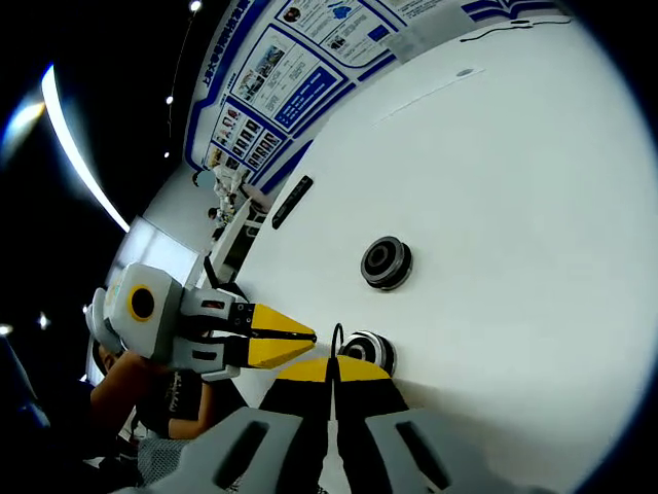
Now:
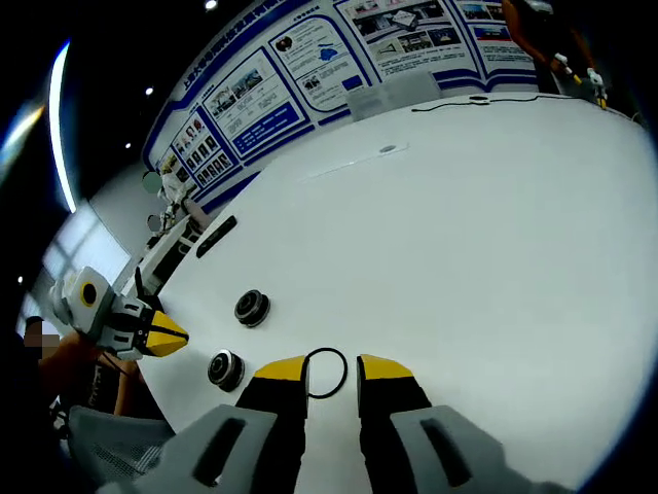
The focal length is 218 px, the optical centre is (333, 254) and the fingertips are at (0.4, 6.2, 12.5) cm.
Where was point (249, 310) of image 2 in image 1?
[388, 266]
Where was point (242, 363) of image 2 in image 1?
[392, 348]
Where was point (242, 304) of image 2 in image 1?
[373, 259]
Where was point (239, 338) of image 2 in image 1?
[373, 310]
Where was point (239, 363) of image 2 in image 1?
[389, 349]
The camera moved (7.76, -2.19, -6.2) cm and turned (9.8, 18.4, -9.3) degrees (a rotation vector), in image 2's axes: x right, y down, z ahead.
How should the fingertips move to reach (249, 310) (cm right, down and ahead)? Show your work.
Same point in image 1: (388, 266)
Lens distortion: too large to triangulate
Estimated depth ≈ 22.2 cm
Right of the camera ≈ -9.2 cm
Down from the camera ≈ 6.1 cm
Offset = (right, down, depth) - fingertips = (-9.2, 6.1, 22.2) - (0.4, 6.2, 12.5) = (-9.6, -0.1, 9.7) cm
Between the fingers? no
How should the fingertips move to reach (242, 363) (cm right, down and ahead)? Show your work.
Same point in image 1: (392, 348)
Lens distortion: too large to triangulate
Estimated depth ≈ 18.9 cm
Right of the camera ≈ -9.3 cm
Down from the camera ≈ 11.1 cm
Offset = (right, down, depth) - fingertips = (-9.3, 11.1, 18.9) - (0.4, 6.2, 12.5) = (-9.7, 4.9, 6.4) cm
Between the fingers? no
